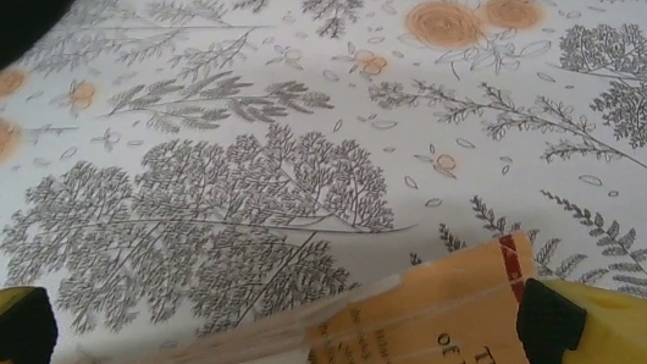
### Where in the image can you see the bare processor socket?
There isn't a bare processor socket in this view.

